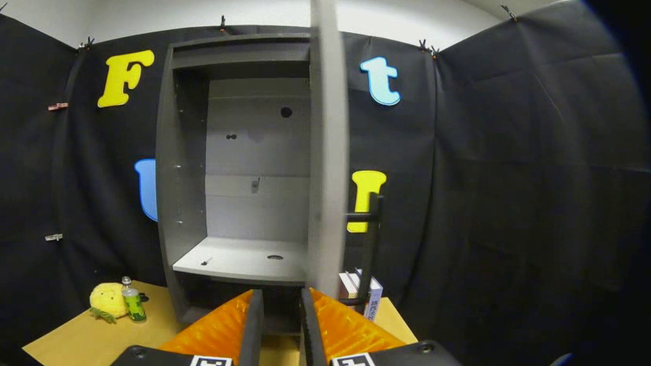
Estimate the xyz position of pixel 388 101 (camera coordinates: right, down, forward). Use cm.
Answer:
(27.3, -38.4, 100.3)

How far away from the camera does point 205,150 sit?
2.369 ft

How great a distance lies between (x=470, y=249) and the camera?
849 millimetres

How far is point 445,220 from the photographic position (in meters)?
0.991

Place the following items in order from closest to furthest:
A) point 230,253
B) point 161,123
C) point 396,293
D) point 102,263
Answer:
1. point 161,123
2. point 230,253
3. point 102,263
4. point 396,293

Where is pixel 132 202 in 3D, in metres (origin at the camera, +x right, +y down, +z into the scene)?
(-0.720, 0.089, 0.777)

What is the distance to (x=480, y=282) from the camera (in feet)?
2.496

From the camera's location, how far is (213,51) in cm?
46.0

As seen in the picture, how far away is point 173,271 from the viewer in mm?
494

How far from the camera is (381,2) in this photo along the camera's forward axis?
3.267ft

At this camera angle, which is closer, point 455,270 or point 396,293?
point 455,270

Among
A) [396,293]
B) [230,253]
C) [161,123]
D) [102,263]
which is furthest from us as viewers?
[396,293]

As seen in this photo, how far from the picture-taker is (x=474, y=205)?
34.00 inches

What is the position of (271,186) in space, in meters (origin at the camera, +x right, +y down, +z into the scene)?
(-0.163, 0.014, 0.771)

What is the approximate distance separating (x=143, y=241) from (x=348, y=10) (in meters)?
1.477

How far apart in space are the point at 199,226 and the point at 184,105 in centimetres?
40.1

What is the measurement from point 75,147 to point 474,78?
5.496ft

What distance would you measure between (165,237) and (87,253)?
71.0 cm

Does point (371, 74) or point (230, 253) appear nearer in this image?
point (230, 253)

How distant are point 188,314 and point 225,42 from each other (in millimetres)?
783

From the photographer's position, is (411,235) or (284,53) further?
(411,235)

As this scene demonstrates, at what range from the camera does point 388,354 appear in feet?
0.228

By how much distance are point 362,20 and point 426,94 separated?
494 millimetres
